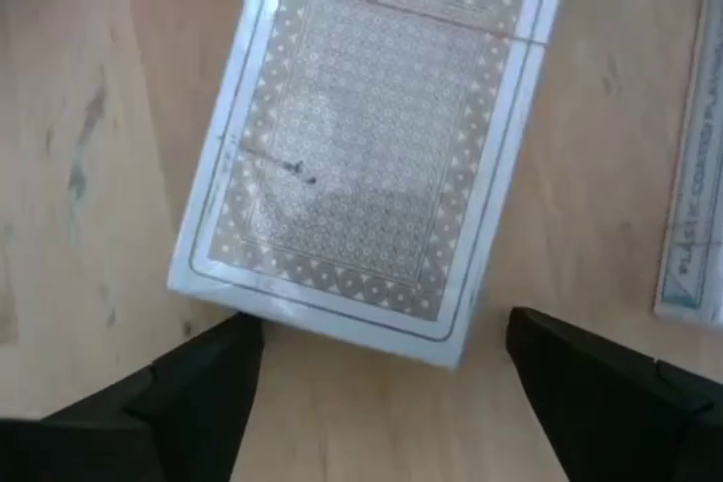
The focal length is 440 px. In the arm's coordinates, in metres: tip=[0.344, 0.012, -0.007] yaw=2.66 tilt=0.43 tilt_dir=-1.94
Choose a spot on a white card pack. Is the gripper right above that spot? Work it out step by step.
White card pack: pixel (354, 159)
Where the gripper would land: (383, 321)
Gap right in the picture ~ -0.006 m
Gap up in the picture ~ 0.035 m
Picture right, in the arm's axes = (cos(yaw), sin(yaw)) = (cos(2.66), sin(2.66)) = (-0.886, 0.463)
Picture up, in the arm's axes = (-sin(yaw), cos(yaw)) = (-0.463, -0.886)
Move = gap right * picture right + gap up * picture up = -0.006 * (-0.886, 0.463) + 0.035 * (-0.463, -0.886) = (-0.011, -0.034) m
New position = tip + move = (0.344, 0.012) + (-0.011, -0.034) = (0.333, -0.022) m
Length of the move = sqrt((-0.011)**2 + (-0.034)**2) = 0.036 m
Lined up (within 0.02 m)? 0.036 >= 0.02, so no
